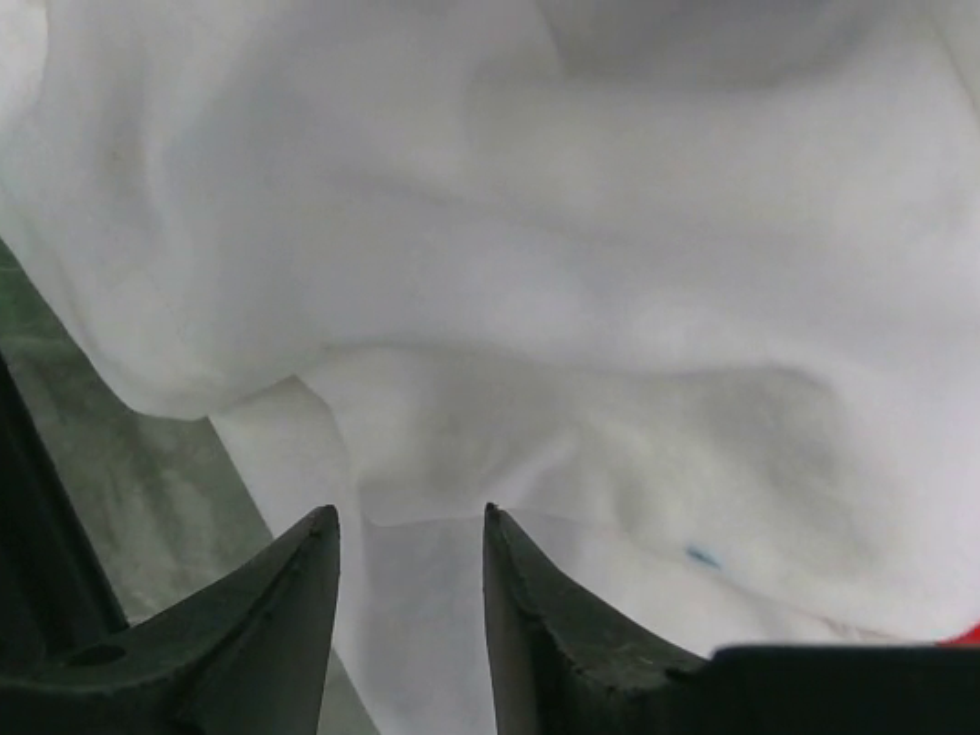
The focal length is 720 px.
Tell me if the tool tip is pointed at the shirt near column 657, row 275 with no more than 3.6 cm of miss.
no
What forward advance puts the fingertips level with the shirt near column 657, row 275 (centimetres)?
The remaining forward travel before the fingers are even with the shirt near column 657, row 275 is 4.2 cm.
